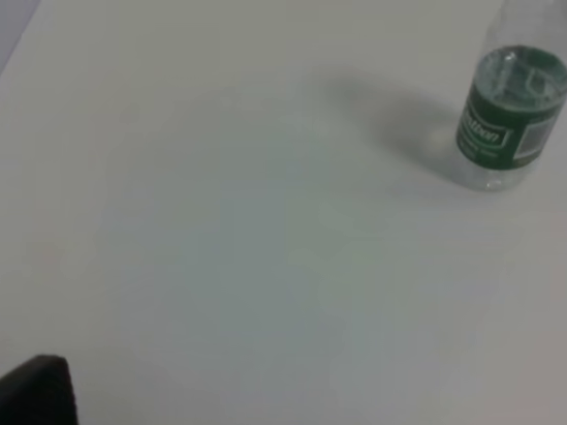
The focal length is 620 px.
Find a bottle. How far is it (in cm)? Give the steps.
Location: (537, 43)
Edges: (475, 76), (563, 104)
Size in the image = sqrt((563 - 475)**2 + (104 - 76)**2) = 92 px
Physical size ~ 5.6 cm
Distance from the camera = focal length * physical size / size in the image = 620 * 5.6 / 92 = 37.7 cm
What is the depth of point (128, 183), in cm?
46.9
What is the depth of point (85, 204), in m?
0.457
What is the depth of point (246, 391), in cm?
37.1
